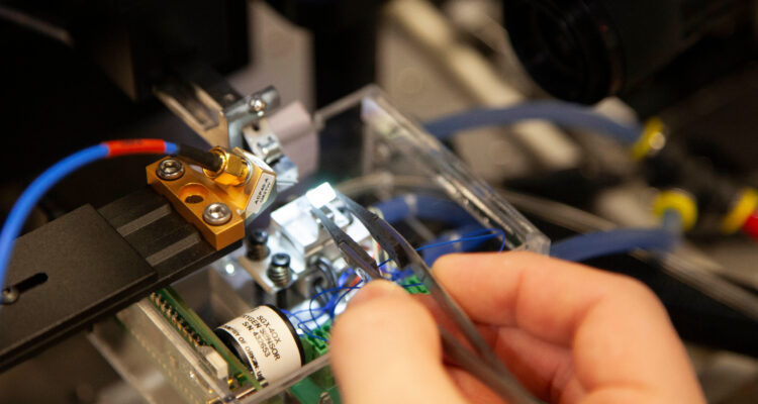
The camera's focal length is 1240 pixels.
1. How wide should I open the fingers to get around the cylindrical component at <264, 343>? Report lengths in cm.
It measures about 1.9 centimeters.
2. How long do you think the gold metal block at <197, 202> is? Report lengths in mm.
Maybe 26 millimeters.
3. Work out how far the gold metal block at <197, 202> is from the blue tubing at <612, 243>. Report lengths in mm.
I'd say 120 millimeters.
